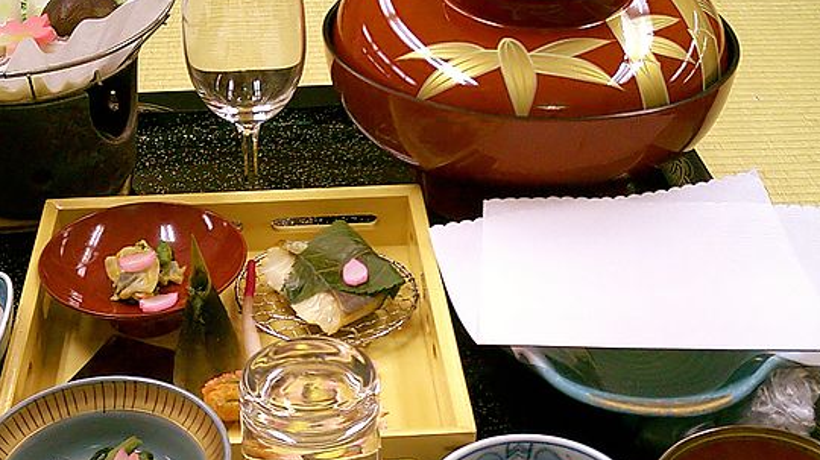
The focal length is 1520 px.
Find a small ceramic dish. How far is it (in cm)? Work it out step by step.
Pixel: (653, 377)
Edges: (510, 349), (790, 362)
Size in pixels = sqrt((790 - 510)^2 + (362 - 349)^2) = 280 px
Actual size ≈ 11.5 cm
Depth = focal length * actual size / size in pixels = 1520 * 11.5 / 280 = 62.4 cm
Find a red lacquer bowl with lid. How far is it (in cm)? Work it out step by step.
Pixel: (529, 55)
Edges: (328, 46), (735, 61)
Size in pixels = sqrt((735 - 328)^2 + (61 - 46)^2) = 407 px
Actual size ≈ 18.3 cm
Depth = focal length * actual size / size in pixels = 1520 * 18.3 / 407 = 68.3 cm
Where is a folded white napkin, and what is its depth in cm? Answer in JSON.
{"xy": [649, 272], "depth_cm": 65.1}
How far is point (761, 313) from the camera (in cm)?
62.9
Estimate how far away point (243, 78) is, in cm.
72.7
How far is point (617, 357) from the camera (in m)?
0.636
